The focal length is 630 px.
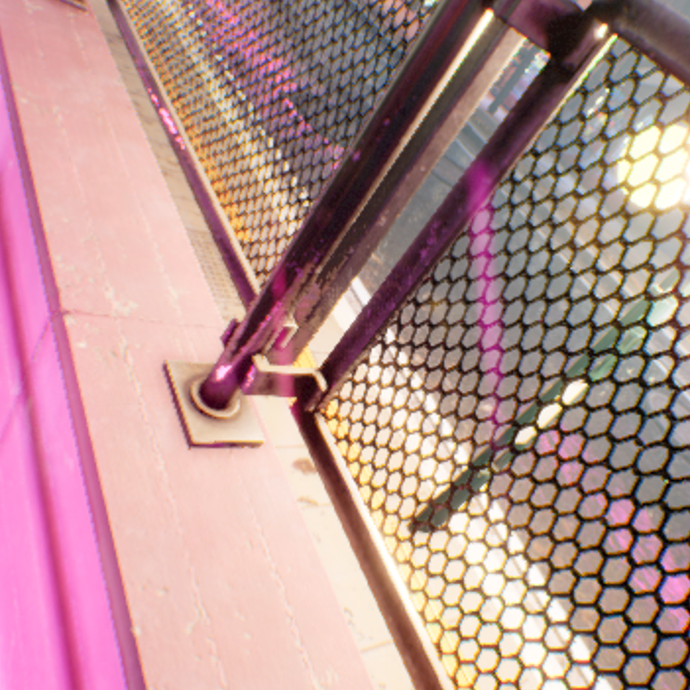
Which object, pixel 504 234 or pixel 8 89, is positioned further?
pixel 504 234

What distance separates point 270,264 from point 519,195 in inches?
304

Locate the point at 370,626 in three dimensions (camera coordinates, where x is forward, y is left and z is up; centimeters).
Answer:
(267, -11, -119)

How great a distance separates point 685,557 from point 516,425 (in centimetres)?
478

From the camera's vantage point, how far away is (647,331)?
985mm

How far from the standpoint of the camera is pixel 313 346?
3.91 meters

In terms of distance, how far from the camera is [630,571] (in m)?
0.98

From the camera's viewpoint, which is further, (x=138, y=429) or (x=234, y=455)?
(x=234, y=455)

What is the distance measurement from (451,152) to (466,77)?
31.9ft

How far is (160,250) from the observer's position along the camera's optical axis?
200 centimetres

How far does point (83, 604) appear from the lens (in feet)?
4.20

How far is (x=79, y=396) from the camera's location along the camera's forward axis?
1.45 meters

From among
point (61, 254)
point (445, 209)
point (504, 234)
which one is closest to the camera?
point (445, 209)

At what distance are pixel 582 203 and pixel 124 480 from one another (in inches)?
508

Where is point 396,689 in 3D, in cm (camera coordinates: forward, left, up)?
(252, -21, -138)

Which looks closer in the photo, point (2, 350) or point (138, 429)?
point (138, 429)

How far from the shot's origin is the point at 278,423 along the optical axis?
3256 millimetres

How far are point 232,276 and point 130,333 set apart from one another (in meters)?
0.38

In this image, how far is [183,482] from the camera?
1427 mm

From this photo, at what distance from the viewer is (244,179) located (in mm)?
5052

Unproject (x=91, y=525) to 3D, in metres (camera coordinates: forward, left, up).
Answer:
(1.28, 0.50, -0.36)

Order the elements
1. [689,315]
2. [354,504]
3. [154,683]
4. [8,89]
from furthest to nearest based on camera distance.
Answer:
[689,315] > [8,89] > [354,504] > [154,683]

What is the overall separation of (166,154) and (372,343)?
3.75 m
